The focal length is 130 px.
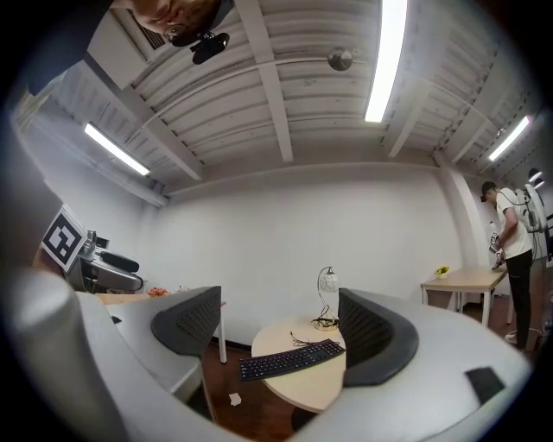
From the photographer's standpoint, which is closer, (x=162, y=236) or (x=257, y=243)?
(x=257, y=243)

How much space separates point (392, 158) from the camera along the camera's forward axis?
1.652m

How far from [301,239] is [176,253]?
222.8 centimetres

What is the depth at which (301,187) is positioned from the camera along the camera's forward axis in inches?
74.04

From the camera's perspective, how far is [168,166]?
214.6 cm

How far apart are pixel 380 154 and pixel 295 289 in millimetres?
2491

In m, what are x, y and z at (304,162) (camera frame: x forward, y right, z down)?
(1.905, 0.421, -0.901)

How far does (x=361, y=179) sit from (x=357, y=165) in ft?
0.841

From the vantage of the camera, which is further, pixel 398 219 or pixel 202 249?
pixel 202 249

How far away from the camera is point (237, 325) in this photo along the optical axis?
148.4cm

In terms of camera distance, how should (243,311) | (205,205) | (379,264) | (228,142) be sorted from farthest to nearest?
(205,205), (228,142), (243,311), (379,264)

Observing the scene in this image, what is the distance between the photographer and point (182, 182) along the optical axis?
2426 millimetres

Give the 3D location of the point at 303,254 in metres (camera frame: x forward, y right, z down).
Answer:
(1.602, 0.332, 0.424)

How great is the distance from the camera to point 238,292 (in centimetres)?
161.8

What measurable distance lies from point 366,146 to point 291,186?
1.525m

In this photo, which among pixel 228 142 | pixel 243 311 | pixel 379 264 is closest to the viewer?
pixel 379 264

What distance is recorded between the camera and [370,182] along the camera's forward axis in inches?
66.47

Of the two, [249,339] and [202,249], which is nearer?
[249,339]

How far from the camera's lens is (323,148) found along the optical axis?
1.925 metres

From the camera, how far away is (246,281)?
1.640 metres

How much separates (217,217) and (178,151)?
4.160 ft

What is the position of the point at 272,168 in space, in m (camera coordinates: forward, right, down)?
(1.976, -0.075, -0.821)

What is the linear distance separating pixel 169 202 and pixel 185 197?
541mm
